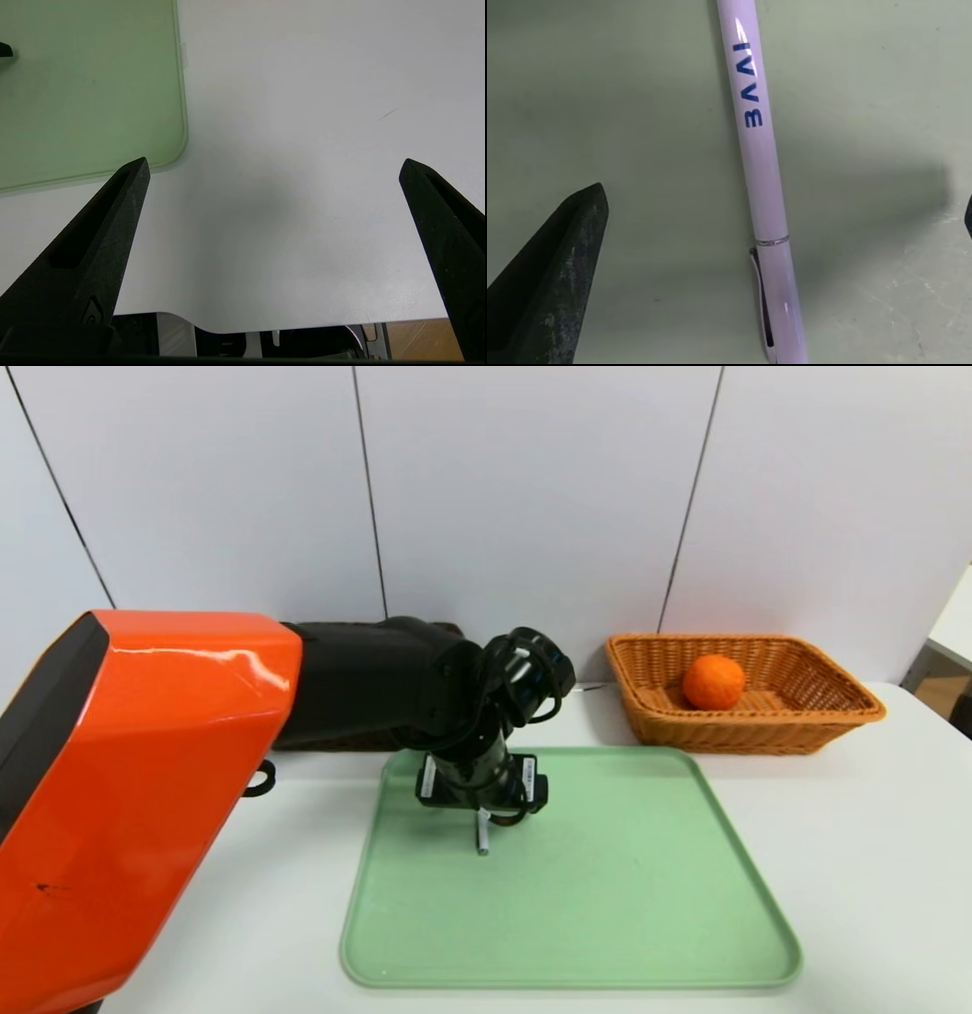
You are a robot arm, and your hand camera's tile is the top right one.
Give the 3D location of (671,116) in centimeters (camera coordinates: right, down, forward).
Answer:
(-1.5, -1.7, 12.9)

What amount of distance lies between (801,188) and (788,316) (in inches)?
1.40

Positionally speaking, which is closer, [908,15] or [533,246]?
[533,246]

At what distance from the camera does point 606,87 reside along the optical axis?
5.00 inches

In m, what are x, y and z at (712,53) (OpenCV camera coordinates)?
(-0.004, -0.032, 0.126)

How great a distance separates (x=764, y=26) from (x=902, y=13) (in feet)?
0.117

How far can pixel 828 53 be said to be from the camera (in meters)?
0.127

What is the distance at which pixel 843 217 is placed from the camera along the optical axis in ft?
0.440

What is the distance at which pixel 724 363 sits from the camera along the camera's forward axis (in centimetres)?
14.1

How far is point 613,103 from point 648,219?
3.2 centimetres

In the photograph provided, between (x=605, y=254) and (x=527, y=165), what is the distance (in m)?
0.031

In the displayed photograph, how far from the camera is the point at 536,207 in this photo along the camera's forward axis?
0.132 m

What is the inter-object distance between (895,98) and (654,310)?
89 mm

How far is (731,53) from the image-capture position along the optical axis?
0.119m

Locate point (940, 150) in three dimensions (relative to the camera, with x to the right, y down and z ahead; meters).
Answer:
(0.058, -0.009, 0.131)

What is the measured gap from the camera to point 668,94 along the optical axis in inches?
5.02

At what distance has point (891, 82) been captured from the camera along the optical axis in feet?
0.420

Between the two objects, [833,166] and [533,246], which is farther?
[833,166]

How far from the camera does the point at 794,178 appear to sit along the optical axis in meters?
0.132

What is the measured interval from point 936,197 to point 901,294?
3.0 cm

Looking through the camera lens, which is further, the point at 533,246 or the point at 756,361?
the point at 756,361
